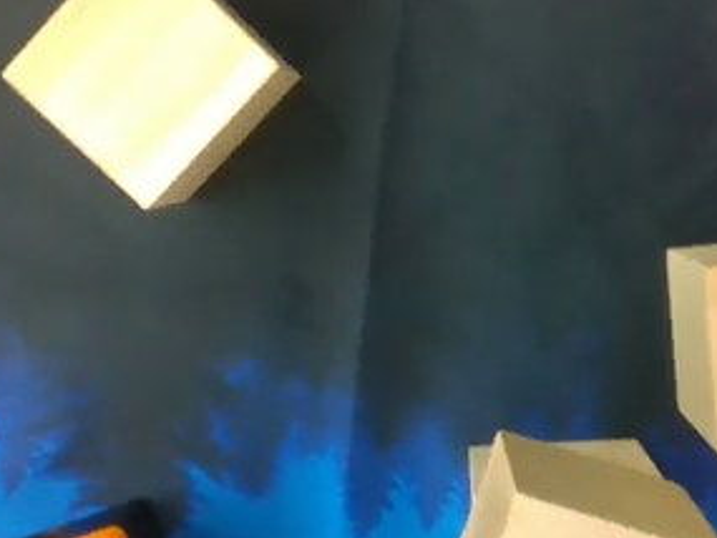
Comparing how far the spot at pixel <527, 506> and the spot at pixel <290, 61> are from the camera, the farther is the spot at pixel <290, 61>.
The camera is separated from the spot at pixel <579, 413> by 406 mm.
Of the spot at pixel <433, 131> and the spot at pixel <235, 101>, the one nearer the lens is the spot at pixel <235, 101>.
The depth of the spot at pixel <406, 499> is 414 mm.
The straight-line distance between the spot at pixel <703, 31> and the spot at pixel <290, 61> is 142 mm.
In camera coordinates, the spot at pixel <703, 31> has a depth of 387 mm.
